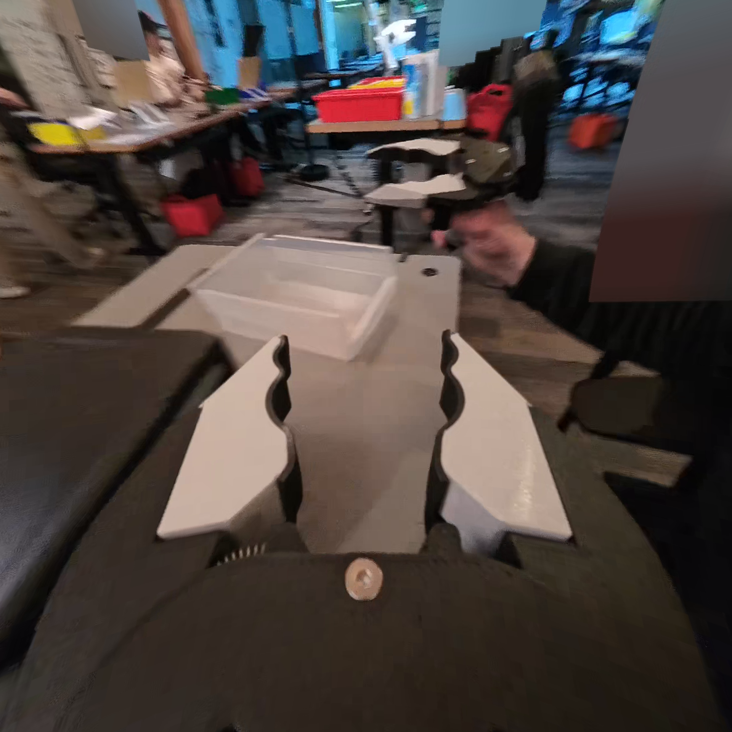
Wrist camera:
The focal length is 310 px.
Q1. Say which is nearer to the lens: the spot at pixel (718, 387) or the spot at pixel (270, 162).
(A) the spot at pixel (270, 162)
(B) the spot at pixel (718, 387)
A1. B

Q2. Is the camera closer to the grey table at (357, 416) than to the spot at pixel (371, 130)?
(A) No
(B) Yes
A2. B

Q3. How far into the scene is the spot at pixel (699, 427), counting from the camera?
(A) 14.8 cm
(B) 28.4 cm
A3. B

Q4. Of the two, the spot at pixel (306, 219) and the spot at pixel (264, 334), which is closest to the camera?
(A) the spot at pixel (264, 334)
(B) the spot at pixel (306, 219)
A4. A

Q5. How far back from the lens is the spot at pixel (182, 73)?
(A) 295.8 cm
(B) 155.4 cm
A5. A

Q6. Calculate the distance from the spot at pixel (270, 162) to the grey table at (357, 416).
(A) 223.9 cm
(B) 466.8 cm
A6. B

